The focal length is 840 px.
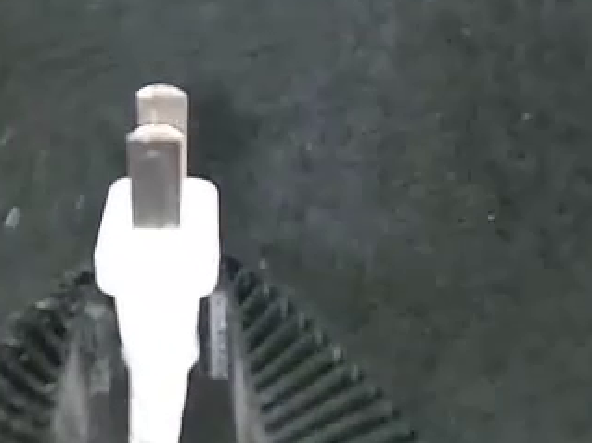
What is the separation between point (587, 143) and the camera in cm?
13.7

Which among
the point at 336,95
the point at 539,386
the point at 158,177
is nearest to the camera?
the point at 158,177

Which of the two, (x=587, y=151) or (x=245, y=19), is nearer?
(x=245, y=19)

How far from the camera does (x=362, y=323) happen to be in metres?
0.143

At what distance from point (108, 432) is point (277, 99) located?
63mm

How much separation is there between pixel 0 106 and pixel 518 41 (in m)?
0.076

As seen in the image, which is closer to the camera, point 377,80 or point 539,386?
point 377,80

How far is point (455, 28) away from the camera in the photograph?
12.4 centimetres

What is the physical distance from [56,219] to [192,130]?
0.080ft

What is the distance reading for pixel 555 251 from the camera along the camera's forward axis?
0.475 ft

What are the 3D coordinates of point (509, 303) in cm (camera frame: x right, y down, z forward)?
(3.6, 1.4, 14.7)

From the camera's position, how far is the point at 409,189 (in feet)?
0.439

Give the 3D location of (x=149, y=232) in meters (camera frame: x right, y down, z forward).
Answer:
(-0.019, 0.001, 0.108)

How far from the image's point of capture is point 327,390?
10.2 centimetres

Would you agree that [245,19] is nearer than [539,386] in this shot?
Yes

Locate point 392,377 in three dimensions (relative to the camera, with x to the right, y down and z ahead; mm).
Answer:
(16, 26, 148)

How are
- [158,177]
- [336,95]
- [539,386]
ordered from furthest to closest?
1. [539,386]
2. [336,95]
3. [158,177]

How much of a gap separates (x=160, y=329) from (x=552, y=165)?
0.068 metres

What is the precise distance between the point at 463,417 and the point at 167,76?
82mm

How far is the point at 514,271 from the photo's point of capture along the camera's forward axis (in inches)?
5.70

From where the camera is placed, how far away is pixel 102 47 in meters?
0.114

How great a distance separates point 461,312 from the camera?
14.6cm

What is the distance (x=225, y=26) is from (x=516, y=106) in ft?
0.154
